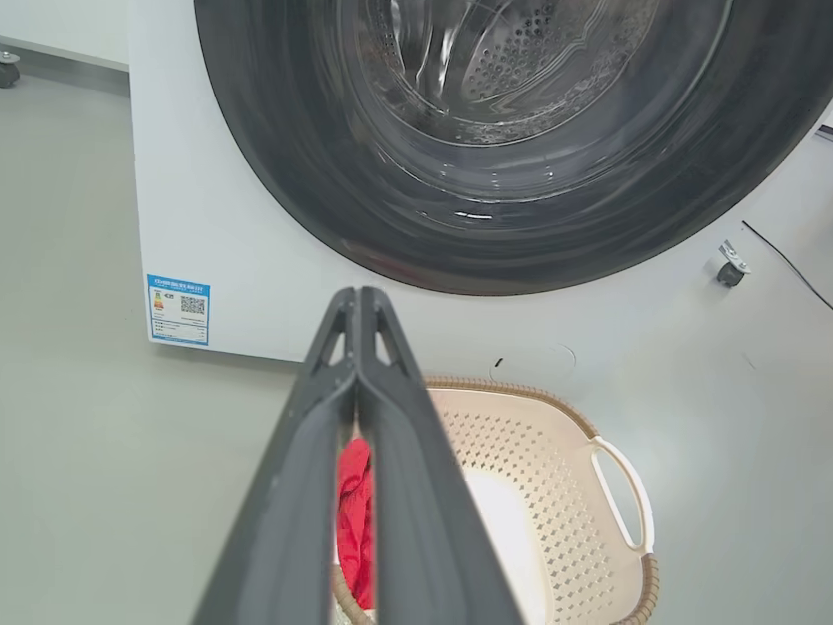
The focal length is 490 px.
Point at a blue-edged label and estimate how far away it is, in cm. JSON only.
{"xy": [177, 298], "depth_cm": 55.2}
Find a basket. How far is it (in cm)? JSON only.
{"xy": [581, 573], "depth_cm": 47.2}
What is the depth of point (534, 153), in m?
0.455
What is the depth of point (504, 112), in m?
0.447
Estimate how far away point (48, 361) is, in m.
0.578
